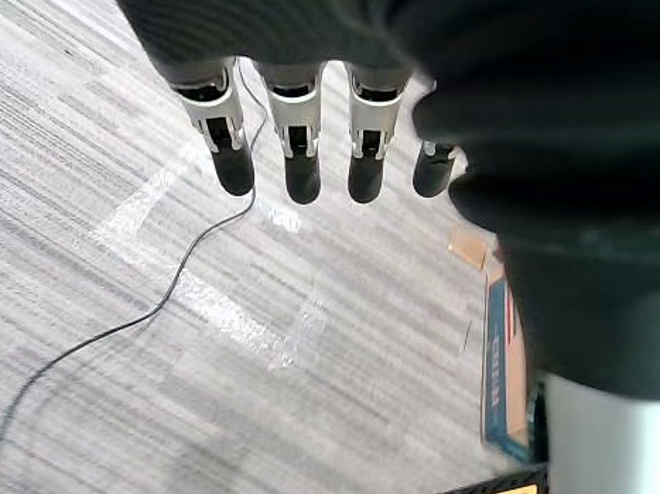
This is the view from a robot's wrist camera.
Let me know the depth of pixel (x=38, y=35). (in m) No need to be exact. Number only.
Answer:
0.87
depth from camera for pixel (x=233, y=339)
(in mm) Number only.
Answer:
649
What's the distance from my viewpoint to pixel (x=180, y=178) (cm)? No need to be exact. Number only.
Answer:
80
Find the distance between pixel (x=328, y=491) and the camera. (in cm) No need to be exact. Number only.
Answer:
57
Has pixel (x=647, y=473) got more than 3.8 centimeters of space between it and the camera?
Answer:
Yep.
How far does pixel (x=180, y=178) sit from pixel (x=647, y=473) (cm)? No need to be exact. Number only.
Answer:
82
